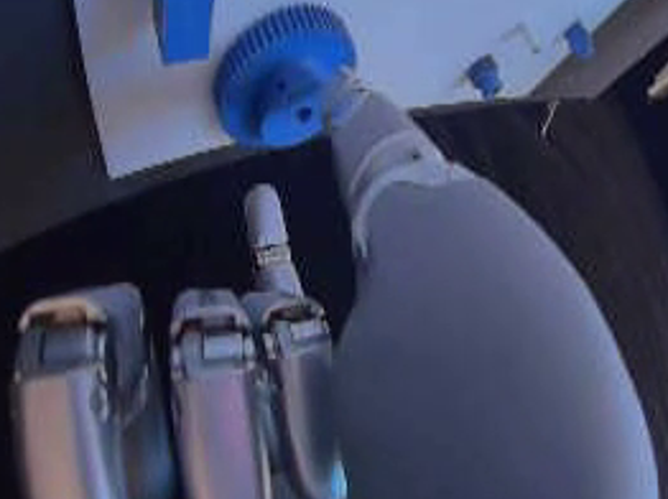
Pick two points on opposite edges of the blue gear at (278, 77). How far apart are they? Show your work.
Real span ~ 5.3 cm
Opposite edges: (242, 145), (317, 6)
Apparent span = sqrt((317 - 242)**2 + (145 - 6)**2) = 158 px
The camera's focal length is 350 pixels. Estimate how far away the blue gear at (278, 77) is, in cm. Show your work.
Distance = focal length * real span / apparent span = 350 * 5.3 / 158 = 11.7 cm
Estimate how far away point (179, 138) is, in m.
0.134
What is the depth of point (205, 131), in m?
0.141
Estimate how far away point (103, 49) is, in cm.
7.9
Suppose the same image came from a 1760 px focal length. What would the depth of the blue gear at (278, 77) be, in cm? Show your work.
Distance = focal length * real span / apparent span = 1760 * 5.3 / 158 = 59.0 cm
